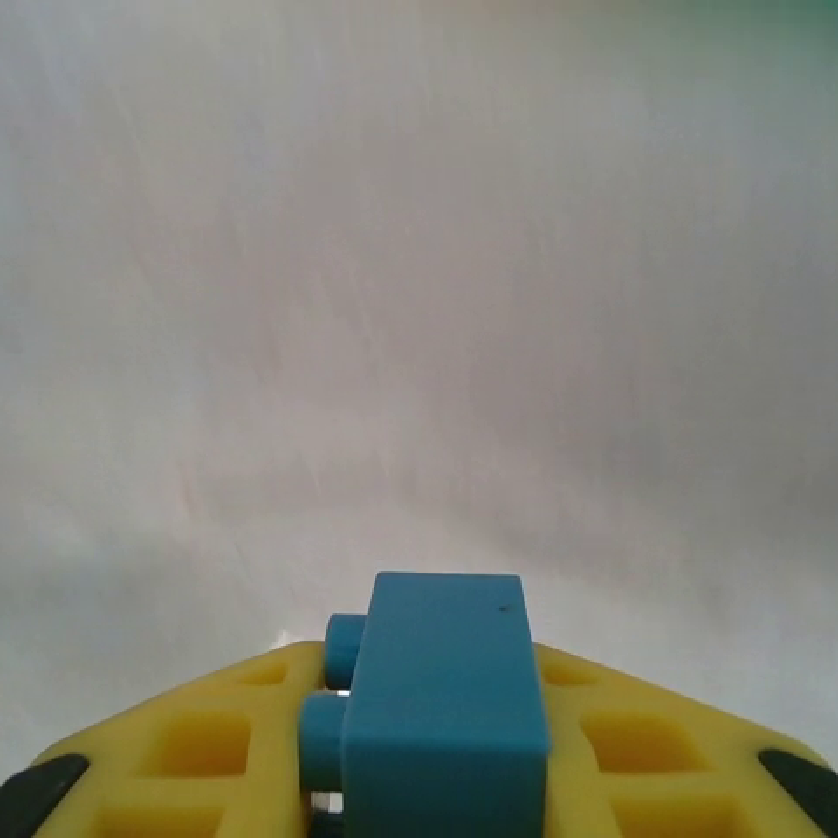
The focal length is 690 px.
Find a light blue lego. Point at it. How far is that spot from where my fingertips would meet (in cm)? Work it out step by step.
Where the fingertips would meet: at (418, 680), depth ≈ 9.3 cm
Light blue lego: at (437, 742), depth ≈ 6.7 cm
Forward = object depth − fingertip depth = 6.7 − 9.3 = -2.6 cm
Right of the fingertips ≈ 0.1 cm
Down from the fingertips ≈ -0.3 cm
Total distance = √(forward² + right² + down²) = √((-2.6)² + 0.1² + (-0.3)²) = 2.6 cm
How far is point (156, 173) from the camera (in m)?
0.24
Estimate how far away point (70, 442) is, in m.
0.24
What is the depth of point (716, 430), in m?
0.18
